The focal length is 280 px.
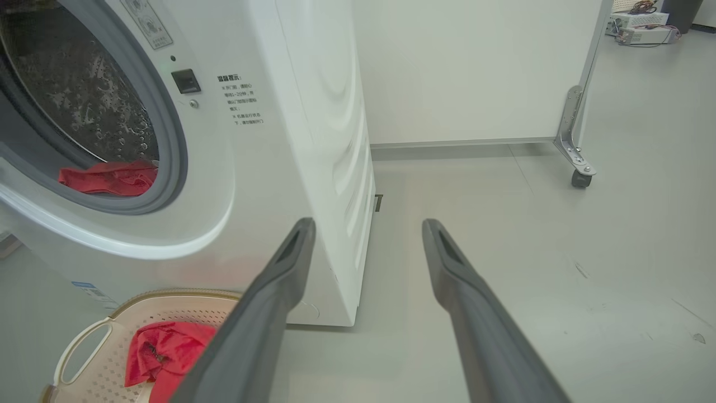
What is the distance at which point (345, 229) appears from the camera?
45.8 centimetres

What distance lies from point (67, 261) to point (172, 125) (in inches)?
16.12

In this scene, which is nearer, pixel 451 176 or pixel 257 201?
pixel 257 201

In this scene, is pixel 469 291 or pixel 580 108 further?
pixel 580 108

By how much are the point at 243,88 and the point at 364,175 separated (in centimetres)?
45.4

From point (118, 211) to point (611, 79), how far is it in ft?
6.421

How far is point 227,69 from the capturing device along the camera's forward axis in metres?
0.228

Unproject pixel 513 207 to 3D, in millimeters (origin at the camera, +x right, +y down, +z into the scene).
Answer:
(422, -34, 711)

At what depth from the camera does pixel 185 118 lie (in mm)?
279

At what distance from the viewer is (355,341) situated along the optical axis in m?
0.507

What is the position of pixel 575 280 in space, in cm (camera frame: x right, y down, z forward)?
(44.3, 11.9, 52.6)

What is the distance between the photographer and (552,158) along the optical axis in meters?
0.840

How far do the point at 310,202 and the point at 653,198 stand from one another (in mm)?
878

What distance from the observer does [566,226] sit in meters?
0.632

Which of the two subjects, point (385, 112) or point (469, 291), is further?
point (385, 112)

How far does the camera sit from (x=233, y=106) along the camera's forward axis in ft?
0.808

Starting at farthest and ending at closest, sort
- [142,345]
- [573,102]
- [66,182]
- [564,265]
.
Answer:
[573,102], [564,265], [142,345], [66,182]

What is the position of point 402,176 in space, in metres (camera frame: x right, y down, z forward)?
(0.160, -0.148, 0.906)

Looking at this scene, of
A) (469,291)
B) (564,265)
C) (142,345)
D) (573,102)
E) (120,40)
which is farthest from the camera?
(573,102)

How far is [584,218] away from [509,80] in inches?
16.09

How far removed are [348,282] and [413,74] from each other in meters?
0.604

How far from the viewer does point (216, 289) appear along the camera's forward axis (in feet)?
1.512

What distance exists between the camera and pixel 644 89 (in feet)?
3.708
